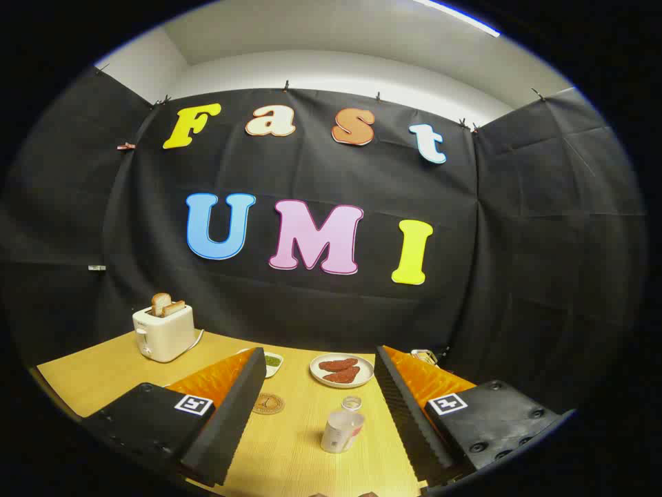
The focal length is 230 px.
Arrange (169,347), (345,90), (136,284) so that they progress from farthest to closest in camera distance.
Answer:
(345,90) → (136,284) → (169,347)

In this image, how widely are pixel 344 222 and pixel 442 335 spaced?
73.9 centimetres

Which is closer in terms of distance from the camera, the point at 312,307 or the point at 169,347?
the point at 169,347

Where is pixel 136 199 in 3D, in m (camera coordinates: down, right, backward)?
(-0.304, -0.977, -0.800)

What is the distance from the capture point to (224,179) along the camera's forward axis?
0.851m

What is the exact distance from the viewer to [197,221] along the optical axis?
0.828 meters

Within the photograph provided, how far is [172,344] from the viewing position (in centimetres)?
47.6

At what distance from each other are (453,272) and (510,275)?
27.6 centimetres

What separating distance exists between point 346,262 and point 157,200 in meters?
0.937

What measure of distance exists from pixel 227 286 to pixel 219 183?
49.9cm

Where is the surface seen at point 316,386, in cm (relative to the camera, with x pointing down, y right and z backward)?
(42.0, -3.5, -49.6)

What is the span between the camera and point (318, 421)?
1.134ft

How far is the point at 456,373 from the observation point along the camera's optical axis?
0.794 m

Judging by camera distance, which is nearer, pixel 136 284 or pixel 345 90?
pixel 136 284

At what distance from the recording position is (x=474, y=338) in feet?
2.622

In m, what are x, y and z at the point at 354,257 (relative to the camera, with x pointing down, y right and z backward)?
(0.041, 0.090, -0.870)

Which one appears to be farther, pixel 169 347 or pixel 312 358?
pixel 312 358

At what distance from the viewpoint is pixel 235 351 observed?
0.642 metres

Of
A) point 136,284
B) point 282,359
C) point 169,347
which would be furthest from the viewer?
point 136,284

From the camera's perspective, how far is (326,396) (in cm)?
45.1

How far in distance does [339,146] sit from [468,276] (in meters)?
0.893

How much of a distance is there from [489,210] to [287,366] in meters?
1.139

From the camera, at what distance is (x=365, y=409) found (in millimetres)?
402
